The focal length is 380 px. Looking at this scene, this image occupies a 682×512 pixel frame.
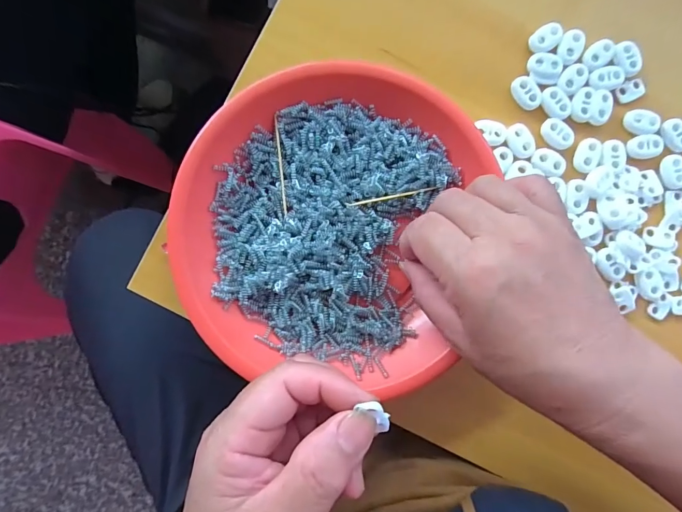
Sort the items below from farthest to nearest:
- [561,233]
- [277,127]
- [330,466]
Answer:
[277,127] → [561,233] → [330,466]

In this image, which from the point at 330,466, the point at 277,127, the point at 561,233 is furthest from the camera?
the point at 277,127

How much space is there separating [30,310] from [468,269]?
25.68 inches

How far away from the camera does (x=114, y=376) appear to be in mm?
316

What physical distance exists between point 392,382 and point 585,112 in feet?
0.69

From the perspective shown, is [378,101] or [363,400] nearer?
[363,400]

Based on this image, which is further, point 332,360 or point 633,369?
point 332,360

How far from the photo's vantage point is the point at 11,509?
754 mm

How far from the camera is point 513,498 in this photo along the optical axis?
0.692 ft

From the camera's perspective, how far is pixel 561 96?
0.820ft

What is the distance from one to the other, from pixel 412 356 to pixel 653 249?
0.17 metres

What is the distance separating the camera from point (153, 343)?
301 millimetres

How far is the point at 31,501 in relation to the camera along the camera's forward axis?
2.457 ft

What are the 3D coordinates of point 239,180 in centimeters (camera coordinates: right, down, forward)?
(-6.3, -4.6, 23.4)

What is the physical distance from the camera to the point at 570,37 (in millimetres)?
251

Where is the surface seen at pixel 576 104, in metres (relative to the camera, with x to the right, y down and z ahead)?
(0.151, -0.098, 0.250)

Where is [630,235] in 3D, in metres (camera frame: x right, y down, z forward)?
(0.183, -0.013, 0.246)

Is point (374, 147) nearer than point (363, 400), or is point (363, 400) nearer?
point (363, 400)

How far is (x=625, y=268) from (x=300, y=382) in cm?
22.2

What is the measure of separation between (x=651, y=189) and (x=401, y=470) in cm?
24.2

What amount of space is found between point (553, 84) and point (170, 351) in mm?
331

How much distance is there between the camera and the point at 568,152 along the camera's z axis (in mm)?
253

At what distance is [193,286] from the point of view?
0.22 m
